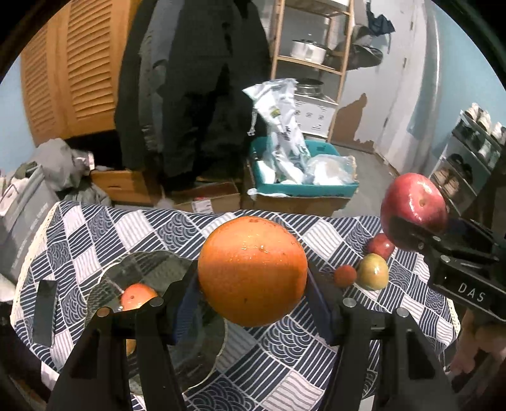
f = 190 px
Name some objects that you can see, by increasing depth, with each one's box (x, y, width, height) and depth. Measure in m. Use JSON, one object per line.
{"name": "black coat", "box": [120, 0, 150, 177], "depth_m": 0.390}
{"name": "white plastic bag", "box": [243, 79, 68, 105], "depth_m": 0.592}
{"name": "white plastic bag", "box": [304, 154, 53, 32], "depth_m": 0.609}
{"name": "cardboard box", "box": [241, 159, 109, 58], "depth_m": 0.637}
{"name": "teal plastic bin", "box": [250, 137, 109, 61], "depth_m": 0.668}
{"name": "cardboard box", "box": [170, 181, 70, 32], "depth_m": 0.764}

